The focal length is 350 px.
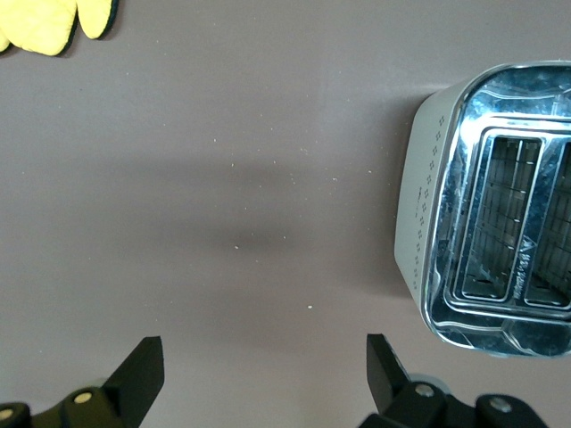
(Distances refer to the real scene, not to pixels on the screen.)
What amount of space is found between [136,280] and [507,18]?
61.9 centimetres

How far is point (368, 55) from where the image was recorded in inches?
16.96

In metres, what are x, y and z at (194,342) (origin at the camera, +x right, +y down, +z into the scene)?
(-0.153, 0.208, 0.561)

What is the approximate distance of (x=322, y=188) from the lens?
0.477 m

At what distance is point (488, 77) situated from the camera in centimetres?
26.3

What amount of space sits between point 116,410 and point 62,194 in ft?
1.716

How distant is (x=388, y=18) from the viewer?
41.8 centimetres

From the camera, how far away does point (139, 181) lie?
511 mm

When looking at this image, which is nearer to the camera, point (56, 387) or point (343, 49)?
point (343, 49)

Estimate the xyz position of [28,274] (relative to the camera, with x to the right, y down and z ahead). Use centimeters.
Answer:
(-43.7, 9.9, 57.6)

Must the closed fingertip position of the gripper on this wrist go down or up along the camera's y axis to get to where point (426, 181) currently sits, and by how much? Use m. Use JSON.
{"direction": "up", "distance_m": 0.092}

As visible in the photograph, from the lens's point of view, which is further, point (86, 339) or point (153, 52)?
point (86, 339)

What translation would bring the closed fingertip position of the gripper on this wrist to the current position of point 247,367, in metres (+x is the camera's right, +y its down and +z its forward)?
(-0.054, 0.188, 0.394)

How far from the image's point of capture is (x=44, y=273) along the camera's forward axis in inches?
22.49

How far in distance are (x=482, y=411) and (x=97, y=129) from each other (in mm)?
555

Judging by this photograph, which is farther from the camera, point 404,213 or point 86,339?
point 86,339

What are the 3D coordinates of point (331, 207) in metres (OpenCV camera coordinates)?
(0.061, -0.011, 0.481)

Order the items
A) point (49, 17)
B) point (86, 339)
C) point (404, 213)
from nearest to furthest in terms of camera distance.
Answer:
point (404, 213), point (49, 17), point (86, 339)

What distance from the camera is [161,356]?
151mm

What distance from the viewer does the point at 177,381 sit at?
583 millimetres

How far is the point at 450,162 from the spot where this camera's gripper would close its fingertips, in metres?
0.210

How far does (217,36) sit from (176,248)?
306 mm

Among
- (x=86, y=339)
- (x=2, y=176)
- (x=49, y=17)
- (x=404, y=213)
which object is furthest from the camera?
(x=86, y=339)

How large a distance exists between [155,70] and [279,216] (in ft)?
0.865

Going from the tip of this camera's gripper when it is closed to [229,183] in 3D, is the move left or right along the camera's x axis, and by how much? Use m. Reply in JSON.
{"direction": "left", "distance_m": 0.072}

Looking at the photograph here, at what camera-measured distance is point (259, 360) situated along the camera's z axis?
0.552 metres

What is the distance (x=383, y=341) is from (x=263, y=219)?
370 millimetres
